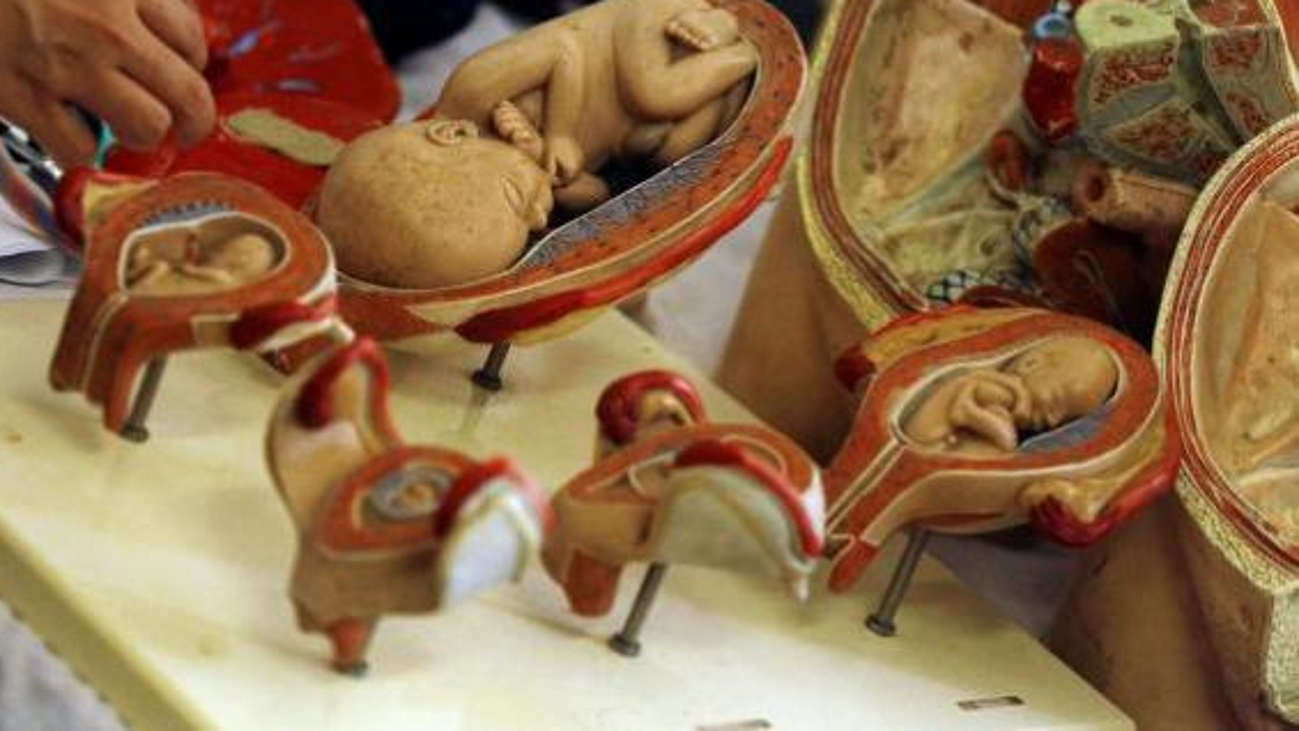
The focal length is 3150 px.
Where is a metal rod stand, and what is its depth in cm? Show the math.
Position in the image: (897, 585)
Edges: (877, 633), (923, 529)
Span in pixels = √((923 − 877)² + (633 − 529)²) = 114 px
Actual span ≈ 4.5 cm
Depth = focal length × actual span / span in pixels = 3150 × 4.5 / 114 = 124.3 cm
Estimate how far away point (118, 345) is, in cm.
113.6
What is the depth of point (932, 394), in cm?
123.4
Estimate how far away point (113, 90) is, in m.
1.193
